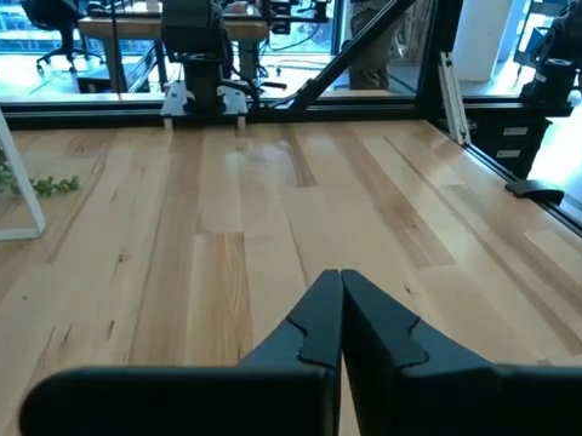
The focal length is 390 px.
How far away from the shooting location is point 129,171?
478mm

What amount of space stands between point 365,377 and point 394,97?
2.245ft

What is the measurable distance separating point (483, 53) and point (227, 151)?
381.3 cm

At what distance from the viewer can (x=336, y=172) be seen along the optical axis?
1.588ft

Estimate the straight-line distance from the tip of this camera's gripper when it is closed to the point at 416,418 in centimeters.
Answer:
5.8

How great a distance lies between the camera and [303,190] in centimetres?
44.2

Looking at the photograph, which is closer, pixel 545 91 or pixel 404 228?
pixel 404 228

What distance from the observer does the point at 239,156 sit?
51.9 centimetres

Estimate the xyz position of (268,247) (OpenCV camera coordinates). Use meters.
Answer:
(-0.020, 0.027, 0.351)

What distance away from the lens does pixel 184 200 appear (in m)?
0.420

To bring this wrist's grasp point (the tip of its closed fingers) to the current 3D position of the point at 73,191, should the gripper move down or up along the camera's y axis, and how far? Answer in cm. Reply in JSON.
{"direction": "up", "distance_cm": 4.8}

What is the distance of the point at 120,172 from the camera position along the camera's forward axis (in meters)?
0.474

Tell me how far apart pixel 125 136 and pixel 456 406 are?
60.9cm

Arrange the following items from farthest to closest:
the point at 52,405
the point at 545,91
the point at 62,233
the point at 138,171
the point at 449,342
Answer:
the point at 545,91, the point at 138,171, the point at 62,233, the point at 449,342, the point at 52,405

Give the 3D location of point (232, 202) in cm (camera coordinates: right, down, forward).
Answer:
(-6.1, -1.6, 41.6)

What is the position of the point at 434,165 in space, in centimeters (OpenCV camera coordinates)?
(18.8, -6.9, 50.7)

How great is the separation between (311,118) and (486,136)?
12.50 inches

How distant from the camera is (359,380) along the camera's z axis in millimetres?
81

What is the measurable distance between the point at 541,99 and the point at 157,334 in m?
0.738

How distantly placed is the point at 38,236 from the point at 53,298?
0.308 ft

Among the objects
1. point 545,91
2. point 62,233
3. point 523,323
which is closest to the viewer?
point 523,323

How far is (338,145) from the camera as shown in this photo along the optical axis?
55.9 centimetres

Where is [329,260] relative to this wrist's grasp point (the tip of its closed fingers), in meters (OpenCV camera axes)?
(0.019, 0.017, 0.226)

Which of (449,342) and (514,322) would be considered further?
(514,322)

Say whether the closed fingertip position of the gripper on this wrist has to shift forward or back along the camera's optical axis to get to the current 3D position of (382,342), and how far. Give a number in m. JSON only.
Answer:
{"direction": "back", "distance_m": 0.044}

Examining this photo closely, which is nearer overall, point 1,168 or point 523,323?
point 523,323

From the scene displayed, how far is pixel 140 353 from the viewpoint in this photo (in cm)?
25.2
